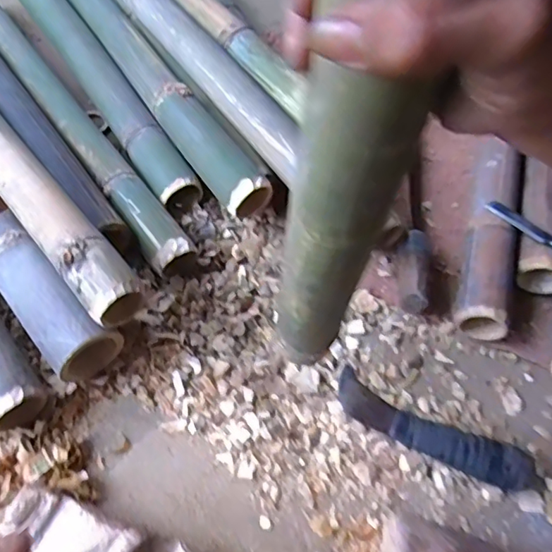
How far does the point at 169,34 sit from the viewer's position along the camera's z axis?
0.734m

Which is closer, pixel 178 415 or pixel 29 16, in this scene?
pixel 178 415

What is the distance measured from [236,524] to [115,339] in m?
0.219

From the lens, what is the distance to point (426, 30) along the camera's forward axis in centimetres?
14.1

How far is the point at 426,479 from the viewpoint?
1.834 ft

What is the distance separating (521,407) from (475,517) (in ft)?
0.443

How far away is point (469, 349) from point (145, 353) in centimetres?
38.0

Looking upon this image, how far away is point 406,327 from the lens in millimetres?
653

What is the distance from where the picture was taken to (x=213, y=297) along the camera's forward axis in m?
0.624

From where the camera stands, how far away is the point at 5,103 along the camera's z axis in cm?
64.0

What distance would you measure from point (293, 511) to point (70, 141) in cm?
51.6

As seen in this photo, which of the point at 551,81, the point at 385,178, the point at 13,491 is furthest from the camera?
the point at 13,491

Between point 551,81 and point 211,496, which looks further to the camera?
point 211,496

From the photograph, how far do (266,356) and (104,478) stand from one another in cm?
21.6

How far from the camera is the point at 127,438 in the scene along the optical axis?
1.748ft

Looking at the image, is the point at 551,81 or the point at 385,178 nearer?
the point at 551,81

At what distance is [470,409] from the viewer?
60.7cm

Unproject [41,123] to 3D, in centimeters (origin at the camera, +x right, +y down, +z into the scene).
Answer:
(-30.0, -19.5, 64.4)

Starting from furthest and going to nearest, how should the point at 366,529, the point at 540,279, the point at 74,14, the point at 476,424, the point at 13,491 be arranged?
1. the point at 74,14
2. the point at 540,279
3. the point at 476,424
4. the point at 366,529
5. the point at 13,491

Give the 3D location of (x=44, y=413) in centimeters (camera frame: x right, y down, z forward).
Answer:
(-23.8, 14.1, 51.5)

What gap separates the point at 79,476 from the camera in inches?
19.23

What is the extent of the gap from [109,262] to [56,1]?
55.2cm

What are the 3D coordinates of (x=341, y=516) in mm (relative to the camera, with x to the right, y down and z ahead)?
(63, 238, 529)
